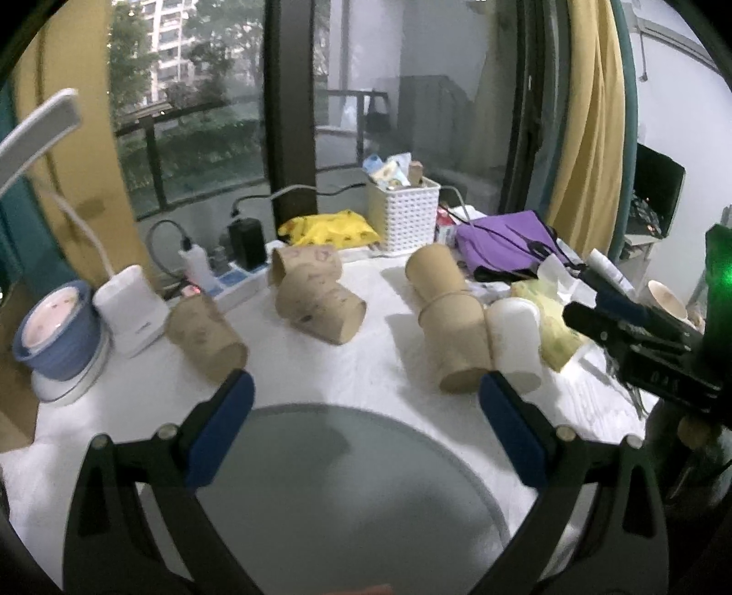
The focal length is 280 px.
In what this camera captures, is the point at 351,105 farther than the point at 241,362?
Yes

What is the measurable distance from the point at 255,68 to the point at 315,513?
624mm

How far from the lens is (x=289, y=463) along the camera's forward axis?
20.2 centimetres

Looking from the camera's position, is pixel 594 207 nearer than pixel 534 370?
No

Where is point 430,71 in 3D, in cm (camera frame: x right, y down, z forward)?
(16.9, -58.2, 53.6)

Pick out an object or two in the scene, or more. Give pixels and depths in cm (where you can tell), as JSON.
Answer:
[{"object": "blue bowl", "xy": [56, 329]}, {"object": "grey round mat", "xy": [348, 494], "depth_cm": 18.2}, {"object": "white cup", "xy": [515, 338], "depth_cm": 24.1}]

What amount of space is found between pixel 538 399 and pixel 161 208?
63.2cm

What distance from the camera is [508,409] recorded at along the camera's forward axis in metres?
0.084

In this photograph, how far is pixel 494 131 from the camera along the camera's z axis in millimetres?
826

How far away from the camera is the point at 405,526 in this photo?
6.27 inches

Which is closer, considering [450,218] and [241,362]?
[241,362]

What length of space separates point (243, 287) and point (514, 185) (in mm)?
1032

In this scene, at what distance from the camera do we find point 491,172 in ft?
3.080

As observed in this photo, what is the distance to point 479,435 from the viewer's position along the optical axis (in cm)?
22.3

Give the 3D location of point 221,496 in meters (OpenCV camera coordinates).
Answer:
(-0.119, 0.165, 0.167)

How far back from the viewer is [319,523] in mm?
160

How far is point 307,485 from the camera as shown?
186 mm

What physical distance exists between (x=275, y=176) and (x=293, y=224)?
0.123 metres
